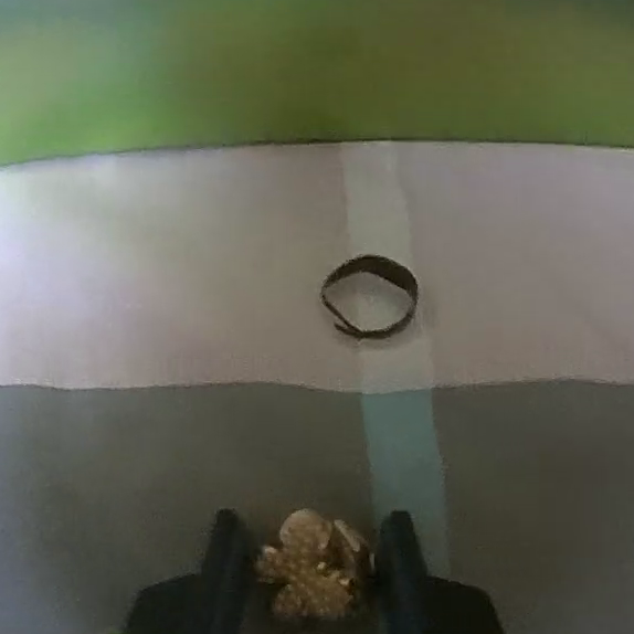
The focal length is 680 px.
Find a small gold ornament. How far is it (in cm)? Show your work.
Pixel: (318, 561)
Edges: (295, 620), (328, 519)
Span in the image = sqrt((328 - 295)^2 + (620 - 519)^2) = 106 px
Actual span ≈ 2.0 cm
Distance from the camera = focal length * actual span / span in the image = 680 * 2.0 / 106 = 12.8 cm
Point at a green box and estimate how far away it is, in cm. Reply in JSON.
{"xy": [226, 18], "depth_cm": 13.5}
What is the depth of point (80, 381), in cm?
14.0
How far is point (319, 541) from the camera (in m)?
0.120
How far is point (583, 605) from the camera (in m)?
0.121
